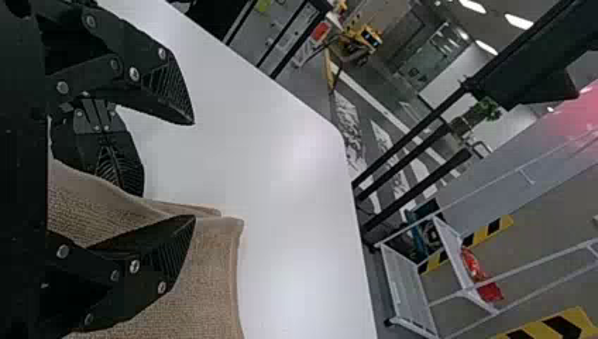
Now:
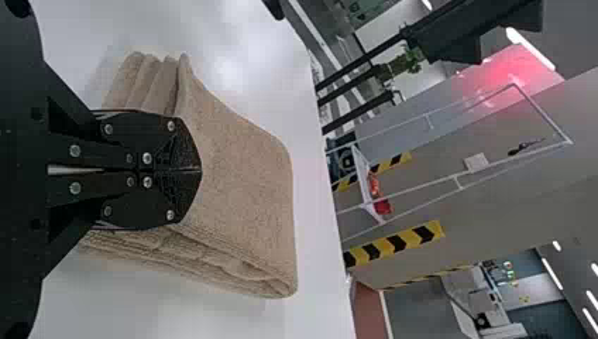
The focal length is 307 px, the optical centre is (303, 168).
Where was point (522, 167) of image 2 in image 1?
out of view
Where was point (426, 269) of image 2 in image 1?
out of view
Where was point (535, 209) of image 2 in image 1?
out of view
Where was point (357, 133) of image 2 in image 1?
[439, 201]
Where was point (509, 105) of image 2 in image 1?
out of view
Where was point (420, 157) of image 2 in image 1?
[527, 220]
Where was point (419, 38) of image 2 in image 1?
[486, 87]
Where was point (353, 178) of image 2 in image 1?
[443, 255]
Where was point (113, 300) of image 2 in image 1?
out of view
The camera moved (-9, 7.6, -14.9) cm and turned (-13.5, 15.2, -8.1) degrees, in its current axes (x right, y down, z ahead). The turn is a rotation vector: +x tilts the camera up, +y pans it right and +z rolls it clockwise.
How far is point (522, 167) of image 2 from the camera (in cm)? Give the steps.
In image 1: out of view, so can't triangulate
Estimated depth: about 181.7 cm
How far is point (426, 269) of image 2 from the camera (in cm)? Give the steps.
In image 1: out of view, so can't triangulate
Estimated depth: about 239.6 cm
